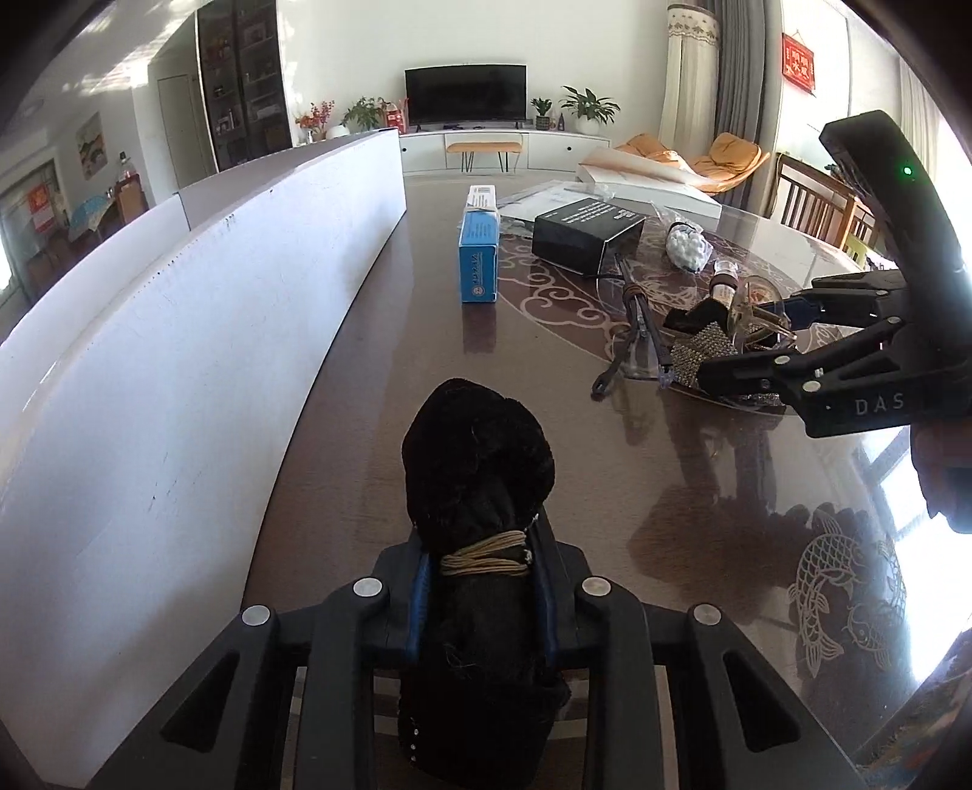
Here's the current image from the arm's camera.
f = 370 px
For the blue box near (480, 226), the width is 2.2 centimetres.
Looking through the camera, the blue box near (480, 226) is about 21.2 centimetres away.
